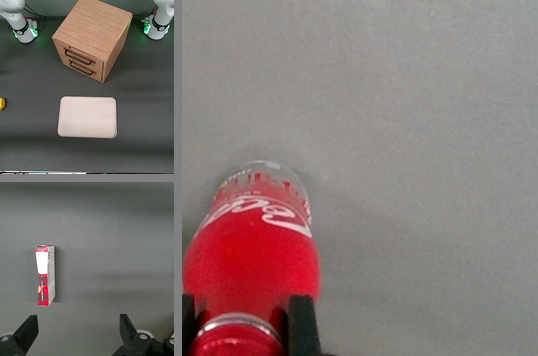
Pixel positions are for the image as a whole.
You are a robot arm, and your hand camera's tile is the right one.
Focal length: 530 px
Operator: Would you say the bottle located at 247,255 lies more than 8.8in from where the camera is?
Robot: no
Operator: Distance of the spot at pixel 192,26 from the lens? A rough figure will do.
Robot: Looking through the camera, the spot at pixel 192,26 is about 0.28m away.
